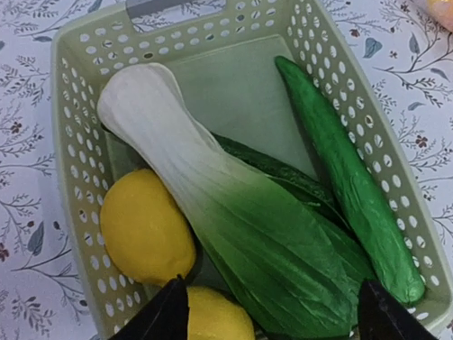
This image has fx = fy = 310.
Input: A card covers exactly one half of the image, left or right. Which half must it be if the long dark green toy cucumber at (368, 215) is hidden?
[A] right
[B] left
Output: A
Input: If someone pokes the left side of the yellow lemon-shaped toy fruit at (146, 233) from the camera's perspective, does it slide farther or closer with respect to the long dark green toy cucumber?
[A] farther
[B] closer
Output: B
